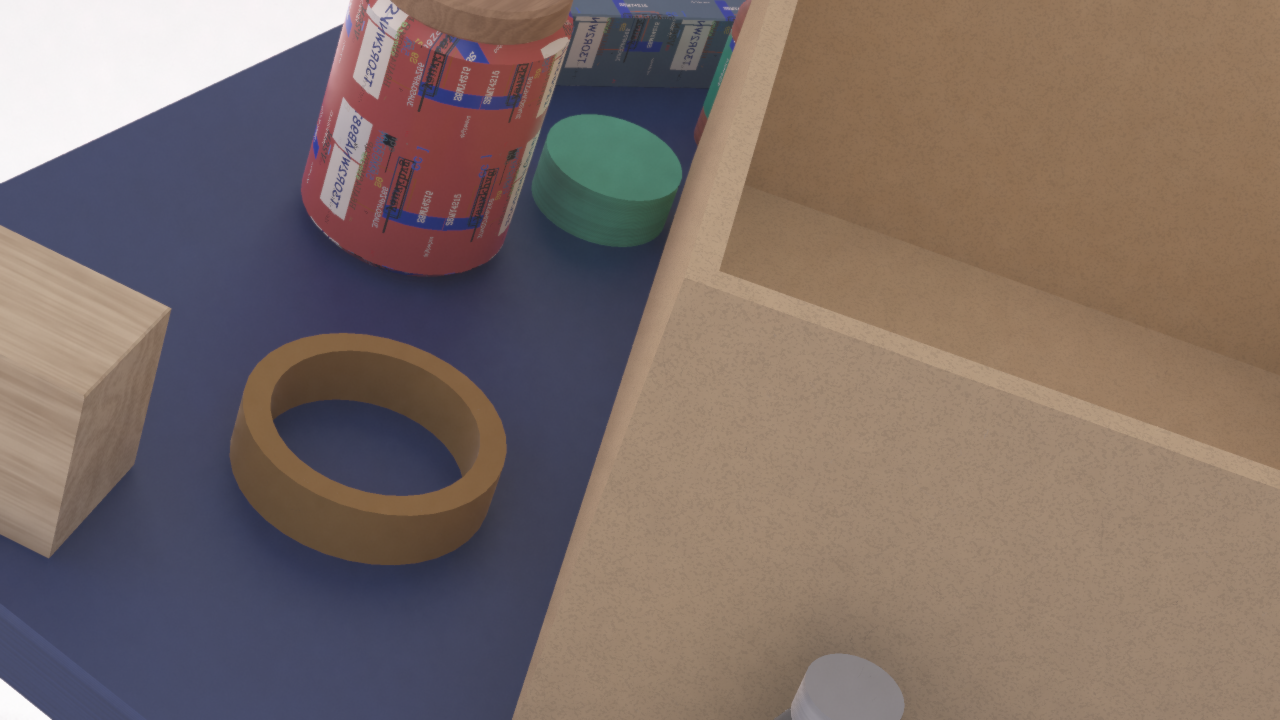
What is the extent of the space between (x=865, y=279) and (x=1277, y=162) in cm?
17.7

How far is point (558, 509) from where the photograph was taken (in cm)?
102.3

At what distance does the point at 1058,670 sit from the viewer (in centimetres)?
82.9

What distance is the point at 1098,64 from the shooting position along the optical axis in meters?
1.152

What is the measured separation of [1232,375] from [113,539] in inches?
20.12

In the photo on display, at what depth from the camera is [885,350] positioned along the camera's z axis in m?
0.774

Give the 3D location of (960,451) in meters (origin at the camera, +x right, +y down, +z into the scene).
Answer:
(0.090, 0.026, 0.790)

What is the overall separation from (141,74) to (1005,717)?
1.927 meters

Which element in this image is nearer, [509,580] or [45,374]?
[45,374]

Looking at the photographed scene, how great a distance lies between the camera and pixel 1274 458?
3.849ft

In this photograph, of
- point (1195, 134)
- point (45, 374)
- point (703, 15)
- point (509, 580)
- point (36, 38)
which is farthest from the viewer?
point (36, 38)

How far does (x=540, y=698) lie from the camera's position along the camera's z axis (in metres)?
0.874

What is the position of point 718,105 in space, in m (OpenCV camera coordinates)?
(0.031, -0.100, 1.102)

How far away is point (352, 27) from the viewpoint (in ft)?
3.470

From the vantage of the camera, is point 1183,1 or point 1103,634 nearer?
point 1103,634

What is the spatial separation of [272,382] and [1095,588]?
32.6 cm

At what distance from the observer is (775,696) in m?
0.856
